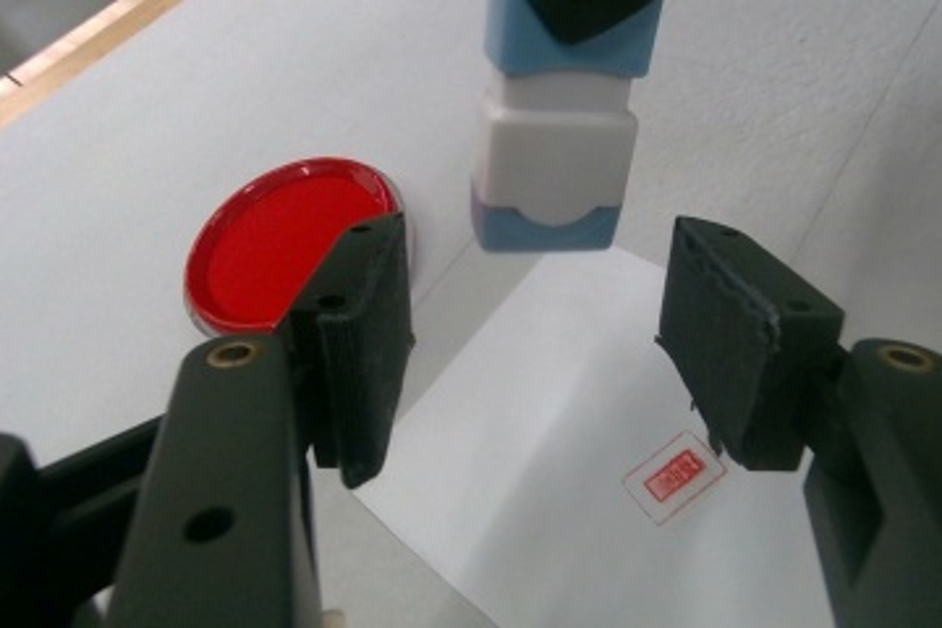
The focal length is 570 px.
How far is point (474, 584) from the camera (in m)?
0.134
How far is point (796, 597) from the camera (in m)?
0.118
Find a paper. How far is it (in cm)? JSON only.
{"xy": [550, 427], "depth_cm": 15.1}
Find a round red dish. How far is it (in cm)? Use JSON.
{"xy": [265, 239], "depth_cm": 19.7}
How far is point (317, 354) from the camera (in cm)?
8.3
